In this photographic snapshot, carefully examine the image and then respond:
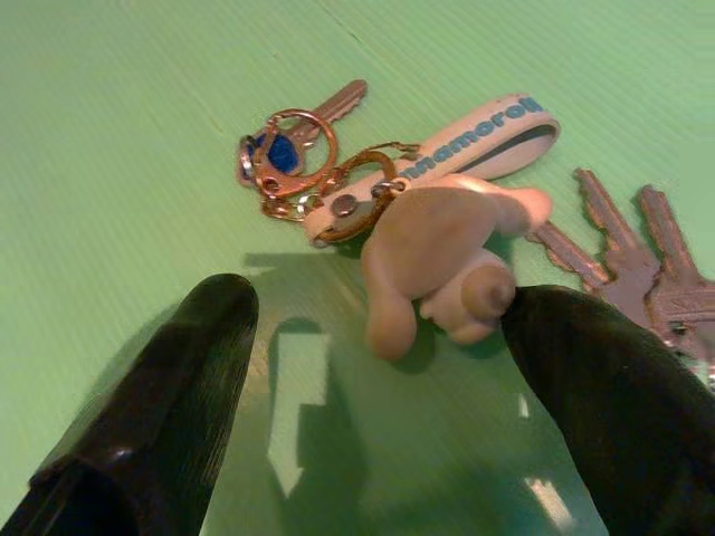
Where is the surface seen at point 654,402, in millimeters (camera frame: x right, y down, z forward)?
(40, 18, 62)

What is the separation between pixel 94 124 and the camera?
0.168 metres

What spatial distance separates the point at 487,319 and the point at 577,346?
0.024m

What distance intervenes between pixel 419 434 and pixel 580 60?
0.411ft

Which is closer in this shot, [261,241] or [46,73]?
[261,241]

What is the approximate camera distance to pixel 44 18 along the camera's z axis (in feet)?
0.615

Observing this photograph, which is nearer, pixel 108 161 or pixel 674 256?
pixel 674 256

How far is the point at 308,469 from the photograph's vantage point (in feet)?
0.384

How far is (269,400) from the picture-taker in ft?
0.406

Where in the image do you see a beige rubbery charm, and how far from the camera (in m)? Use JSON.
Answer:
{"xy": [441, 269], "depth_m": 0.099}

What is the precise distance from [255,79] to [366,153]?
0.205 feet

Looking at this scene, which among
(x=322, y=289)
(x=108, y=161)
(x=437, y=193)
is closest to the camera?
(x=437, y=193)

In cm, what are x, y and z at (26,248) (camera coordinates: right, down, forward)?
(-11.6, -0.7, 15.6)

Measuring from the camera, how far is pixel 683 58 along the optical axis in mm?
140

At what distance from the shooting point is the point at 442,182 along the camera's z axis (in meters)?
0.107

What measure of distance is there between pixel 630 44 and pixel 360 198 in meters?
0.104

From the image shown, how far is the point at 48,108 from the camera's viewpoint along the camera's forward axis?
0.570 ft

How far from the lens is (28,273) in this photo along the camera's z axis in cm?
15.3
